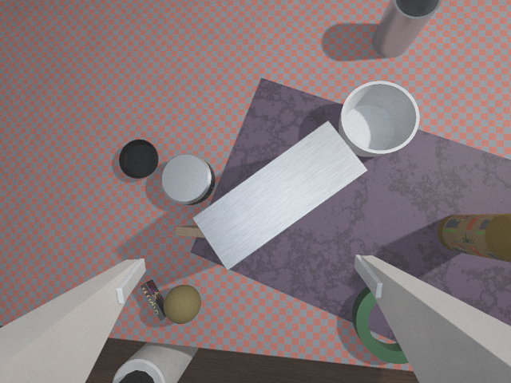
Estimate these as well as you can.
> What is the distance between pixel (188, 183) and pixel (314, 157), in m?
0.213
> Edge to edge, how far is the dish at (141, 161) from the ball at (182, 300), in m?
0.190
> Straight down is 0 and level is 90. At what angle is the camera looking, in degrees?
8
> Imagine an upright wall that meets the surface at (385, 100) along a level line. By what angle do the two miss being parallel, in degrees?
10
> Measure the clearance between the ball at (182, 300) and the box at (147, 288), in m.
0.009
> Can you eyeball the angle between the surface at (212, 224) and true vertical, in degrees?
90
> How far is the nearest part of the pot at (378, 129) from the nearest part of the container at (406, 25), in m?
0.078
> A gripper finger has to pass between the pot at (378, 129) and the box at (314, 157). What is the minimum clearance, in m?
0.032
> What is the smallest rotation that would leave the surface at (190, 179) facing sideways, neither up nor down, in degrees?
90
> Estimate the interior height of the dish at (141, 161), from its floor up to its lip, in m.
0.013
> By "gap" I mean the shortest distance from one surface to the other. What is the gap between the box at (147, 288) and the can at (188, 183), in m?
0.138
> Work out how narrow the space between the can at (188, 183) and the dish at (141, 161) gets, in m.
0.022
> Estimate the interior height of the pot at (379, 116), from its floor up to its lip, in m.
0.054
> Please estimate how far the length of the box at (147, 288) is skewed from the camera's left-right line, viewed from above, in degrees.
56
